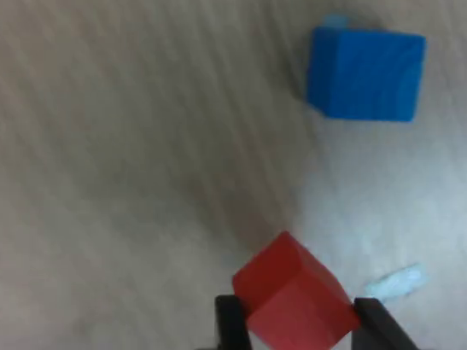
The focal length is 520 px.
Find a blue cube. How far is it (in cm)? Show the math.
Location: (365, 72)
Edges: (309, 69), (420, 81)
Apparent span = √((420 − 309)² + (81 − 69)²) = 112 px
Actual span ≈ 3.3 cm
Depth = focal length × actual span / apparent span = 520 × 3.3 / 112 = 15.3 cm
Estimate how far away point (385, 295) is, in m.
0.199
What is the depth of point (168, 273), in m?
0.194
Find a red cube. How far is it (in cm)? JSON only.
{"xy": [299, 309], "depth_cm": 14.7}
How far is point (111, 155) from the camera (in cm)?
18.0
